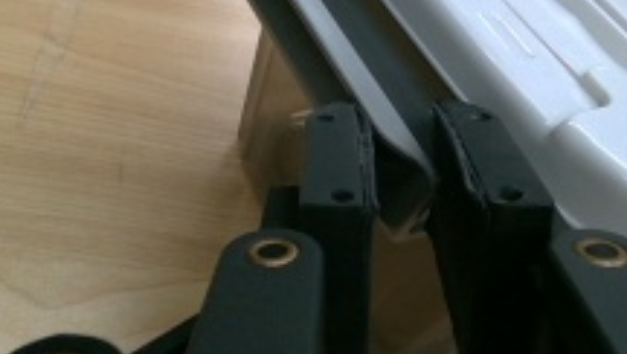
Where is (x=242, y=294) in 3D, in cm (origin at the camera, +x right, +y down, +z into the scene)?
(-0.7, 1.2, 6.5)

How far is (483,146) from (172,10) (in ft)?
0.712

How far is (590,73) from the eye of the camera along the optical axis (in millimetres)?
112

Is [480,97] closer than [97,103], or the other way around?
[480,97]

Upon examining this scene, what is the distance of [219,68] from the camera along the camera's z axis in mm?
264

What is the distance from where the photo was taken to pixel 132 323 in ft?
0.626

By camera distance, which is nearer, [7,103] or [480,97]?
[480,97]

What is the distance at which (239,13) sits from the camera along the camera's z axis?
290mm

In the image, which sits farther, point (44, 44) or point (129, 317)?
point (44, 44)

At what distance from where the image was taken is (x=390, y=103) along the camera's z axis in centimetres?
11.1

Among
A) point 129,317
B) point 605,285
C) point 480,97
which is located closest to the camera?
point 605,285

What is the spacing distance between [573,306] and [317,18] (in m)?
0.075

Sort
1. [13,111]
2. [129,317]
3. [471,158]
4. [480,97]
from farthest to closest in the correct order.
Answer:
[13,111], [129,317], [480,97], [471,158]

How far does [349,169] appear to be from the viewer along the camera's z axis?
0.277 ft

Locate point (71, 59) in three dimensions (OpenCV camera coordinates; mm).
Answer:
(-92, -45, 240)

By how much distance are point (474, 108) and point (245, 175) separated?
0.146 m

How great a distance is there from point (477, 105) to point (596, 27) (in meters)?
0.047

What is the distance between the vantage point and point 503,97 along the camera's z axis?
103 mm

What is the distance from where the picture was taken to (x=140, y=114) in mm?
236

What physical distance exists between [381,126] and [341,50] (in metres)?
0.022

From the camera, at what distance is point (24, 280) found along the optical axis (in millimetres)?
187

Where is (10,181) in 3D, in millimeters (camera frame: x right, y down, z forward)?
(-95, 1, 203)

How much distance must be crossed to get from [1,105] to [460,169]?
0.184 meters
